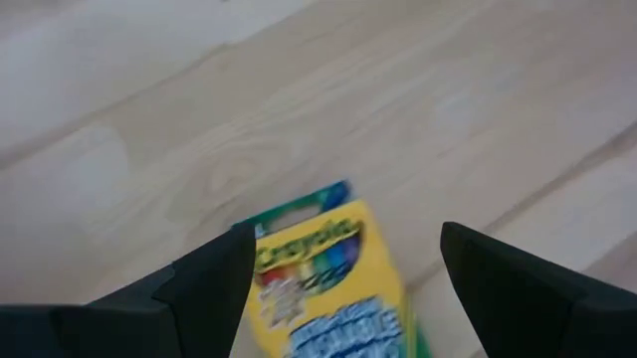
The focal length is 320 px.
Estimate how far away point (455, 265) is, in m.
0.098
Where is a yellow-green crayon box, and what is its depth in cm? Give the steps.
Position in the image: (328, 306)
Edges: (254, 331), (398, 275)
Span in the image = √((398 - 254)² + (331 - 275)²) = 155 px
True span ≈ 7.1 cm
Distance from the camera = focal length · true span / span in the image = 320 · 7.1 / 155 = 14.7 cm
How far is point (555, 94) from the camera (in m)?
0.207
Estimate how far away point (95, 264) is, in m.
0.178
